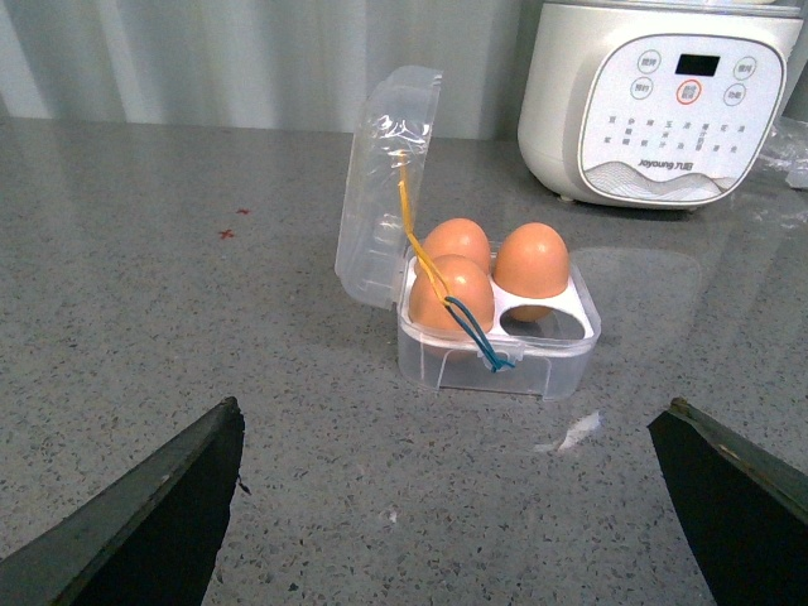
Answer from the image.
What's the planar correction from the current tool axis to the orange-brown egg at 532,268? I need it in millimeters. right by 59, then down by 44
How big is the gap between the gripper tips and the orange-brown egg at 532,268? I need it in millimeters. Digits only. 178
